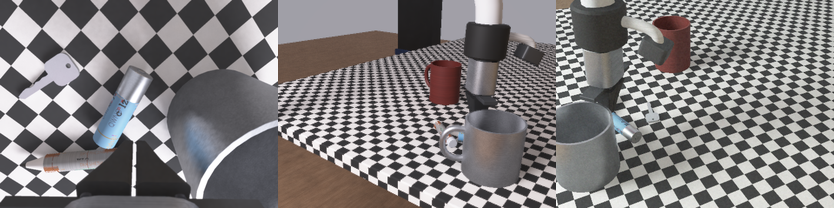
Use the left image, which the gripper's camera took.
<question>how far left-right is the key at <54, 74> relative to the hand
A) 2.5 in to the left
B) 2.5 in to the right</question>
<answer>A) 2.5 in to the left</answer>
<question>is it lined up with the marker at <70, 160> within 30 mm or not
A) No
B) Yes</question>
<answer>A) No</answer>
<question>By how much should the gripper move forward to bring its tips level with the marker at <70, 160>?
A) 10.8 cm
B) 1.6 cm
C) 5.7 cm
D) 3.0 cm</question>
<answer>D) 3.0 cm</answer>
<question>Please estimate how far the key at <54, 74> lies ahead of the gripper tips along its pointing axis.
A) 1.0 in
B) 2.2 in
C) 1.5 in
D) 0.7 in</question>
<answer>C) 1.5 in</answer>
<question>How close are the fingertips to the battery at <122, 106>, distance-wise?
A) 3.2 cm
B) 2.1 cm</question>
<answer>A) 3.2 cm</answer>
